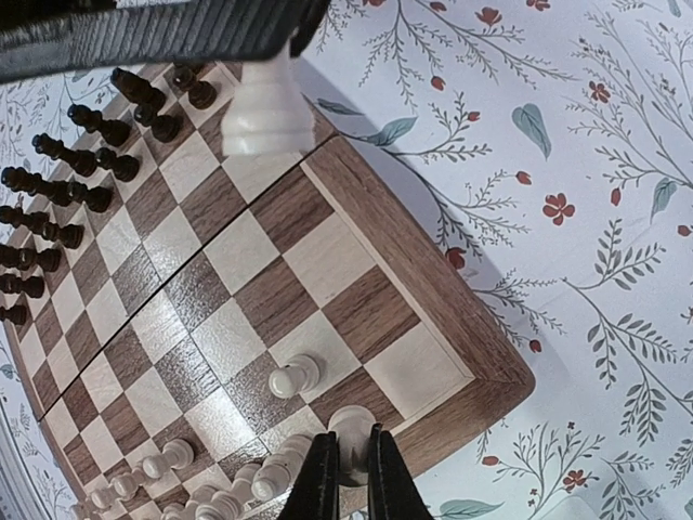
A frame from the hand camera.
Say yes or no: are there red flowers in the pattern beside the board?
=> Yes, there are red flowers in the pattern.
Between point 170,246 and the board seen at 433,294, how far is it, in centimetres? Roughly is fine.
=> 13 cm
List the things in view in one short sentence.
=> A wooden chessboard, dark and pale chess pieces, a floral cloth and parts of a dark gripper are in view.
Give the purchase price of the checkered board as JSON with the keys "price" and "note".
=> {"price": null, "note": "The price can't be told from the photo."}
In this picture, how far from the camera is the lone pale pawn seen at 293,375, in centimetres? Roughly is fine.
=> 13 cm
Where along the depth axis is point 174,249, counting from the camera, in centimetres? Roughly is fine.
=> 17 cm
Tell which is farther away: the board seen at 433,294 or point 465,224.
=> point 465,224
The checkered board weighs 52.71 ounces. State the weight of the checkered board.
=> The checkered board weighs 52.71 ounces.
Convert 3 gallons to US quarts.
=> 3 US gallons is 12 US quarts.
